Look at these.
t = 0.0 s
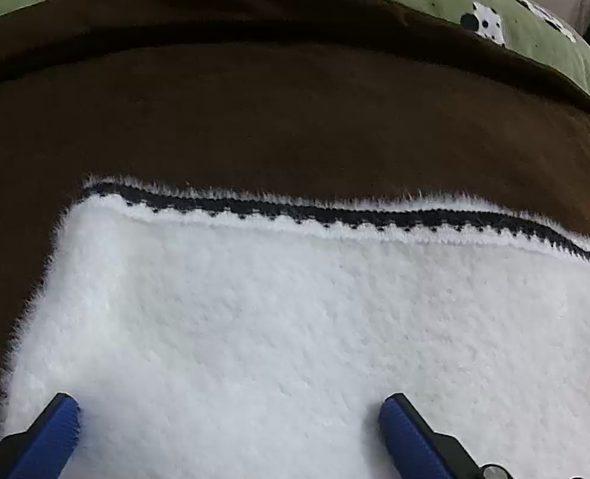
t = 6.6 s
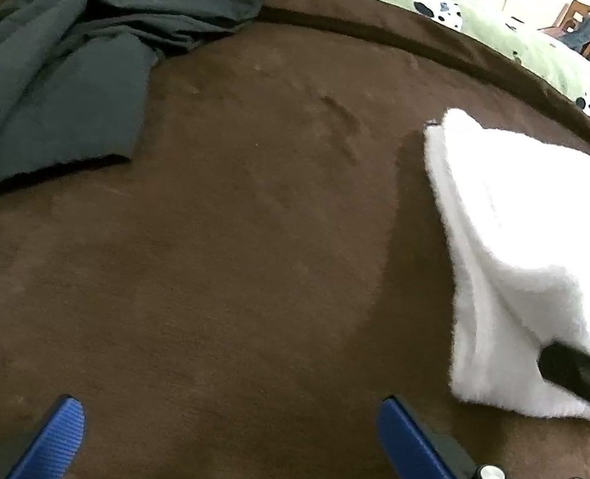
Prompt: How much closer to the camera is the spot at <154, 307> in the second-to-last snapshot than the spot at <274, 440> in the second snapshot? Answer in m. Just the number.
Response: 0.051

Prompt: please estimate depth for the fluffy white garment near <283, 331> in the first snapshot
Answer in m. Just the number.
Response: 0.113

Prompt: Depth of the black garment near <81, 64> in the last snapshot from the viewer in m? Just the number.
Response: 0.281

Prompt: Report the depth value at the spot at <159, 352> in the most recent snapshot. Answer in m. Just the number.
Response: 0.180

